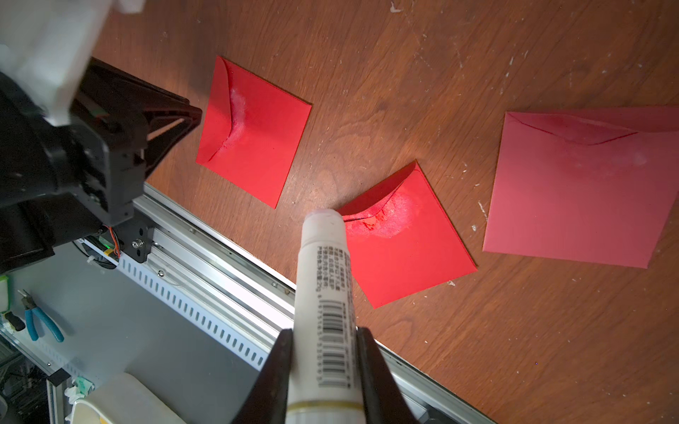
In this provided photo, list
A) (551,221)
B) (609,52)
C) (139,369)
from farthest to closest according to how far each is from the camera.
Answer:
1. (139,369)
2. (551,221)
3. (609,52)

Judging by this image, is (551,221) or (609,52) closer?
(609,52)

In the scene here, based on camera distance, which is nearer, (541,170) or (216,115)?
(541,170)

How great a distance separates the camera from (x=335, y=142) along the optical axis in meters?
0.222

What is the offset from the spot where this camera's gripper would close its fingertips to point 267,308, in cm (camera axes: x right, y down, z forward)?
(-7.9, 6.7, 20.6)

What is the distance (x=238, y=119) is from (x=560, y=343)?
0.359 metres

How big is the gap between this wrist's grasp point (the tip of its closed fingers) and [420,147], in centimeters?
16.5

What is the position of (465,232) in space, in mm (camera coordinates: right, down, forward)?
(120, 19, 209)

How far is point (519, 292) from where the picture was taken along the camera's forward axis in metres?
0.209

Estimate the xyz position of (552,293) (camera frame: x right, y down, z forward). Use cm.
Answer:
(19.0, 6.7, 20.2)

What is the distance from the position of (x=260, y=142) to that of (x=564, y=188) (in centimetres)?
26.0

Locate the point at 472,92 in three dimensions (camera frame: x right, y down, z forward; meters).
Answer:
(0.109, -0.083, 0.181)

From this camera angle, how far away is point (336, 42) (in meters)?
0.200

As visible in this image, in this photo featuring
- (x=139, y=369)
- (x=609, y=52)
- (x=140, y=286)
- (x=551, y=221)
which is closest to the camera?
(x=609, y=52)

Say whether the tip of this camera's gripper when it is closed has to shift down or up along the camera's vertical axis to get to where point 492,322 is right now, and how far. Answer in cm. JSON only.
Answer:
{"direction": "down", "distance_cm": 4.9}

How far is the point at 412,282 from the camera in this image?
0.236 metres

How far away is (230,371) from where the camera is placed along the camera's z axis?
1.154 ft

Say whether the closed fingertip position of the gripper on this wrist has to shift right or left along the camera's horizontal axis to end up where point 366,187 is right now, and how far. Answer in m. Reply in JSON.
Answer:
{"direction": "right", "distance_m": 0.035}

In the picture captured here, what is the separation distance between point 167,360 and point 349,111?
1.517 ft

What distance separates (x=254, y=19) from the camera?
0.702ft

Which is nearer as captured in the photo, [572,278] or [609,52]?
[609,52]

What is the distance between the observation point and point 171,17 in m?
0.233

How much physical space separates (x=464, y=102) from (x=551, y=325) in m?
0.197

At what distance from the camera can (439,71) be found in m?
0.184

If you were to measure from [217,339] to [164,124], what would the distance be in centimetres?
28.7

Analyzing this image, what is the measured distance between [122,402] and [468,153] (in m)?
0.608

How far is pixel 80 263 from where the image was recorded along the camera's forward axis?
15.51 inches
